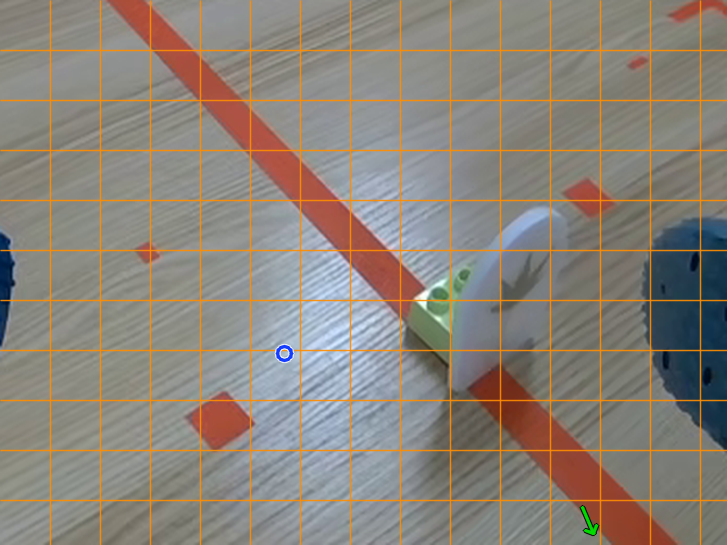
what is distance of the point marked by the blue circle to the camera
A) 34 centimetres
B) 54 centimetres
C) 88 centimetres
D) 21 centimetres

A)

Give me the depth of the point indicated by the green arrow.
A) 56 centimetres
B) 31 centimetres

B)

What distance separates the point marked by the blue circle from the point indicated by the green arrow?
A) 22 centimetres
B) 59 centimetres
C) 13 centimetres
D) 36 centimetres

C)

